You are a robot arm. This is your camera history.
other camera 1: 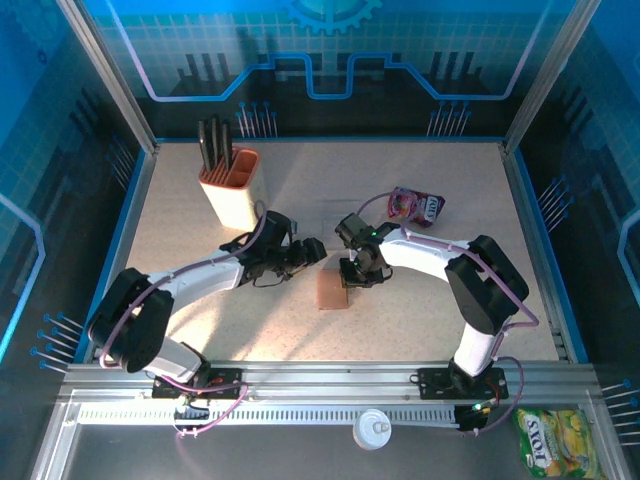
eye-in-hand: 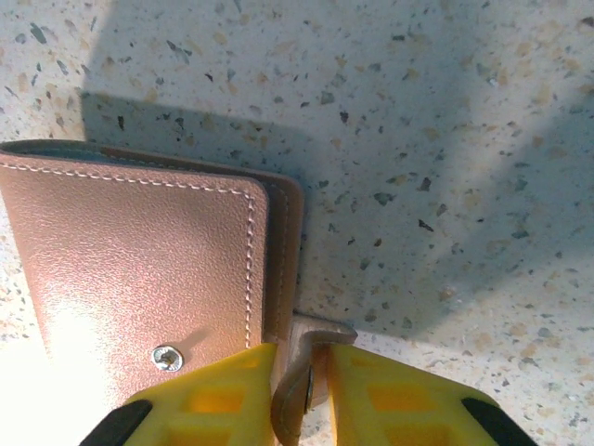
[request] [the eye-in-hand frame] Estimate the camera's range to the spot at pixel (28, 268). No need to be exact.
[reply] About 4 inches
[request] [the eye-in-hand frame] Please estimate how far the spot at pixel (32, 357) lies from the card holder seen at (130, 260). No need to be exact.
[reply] About 4 inches
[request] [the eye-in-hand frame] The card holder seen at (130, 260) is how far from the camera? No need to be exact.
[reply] About 3 inches
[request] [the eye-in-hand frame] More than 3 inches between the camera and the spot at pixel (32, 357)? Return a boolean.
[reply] True
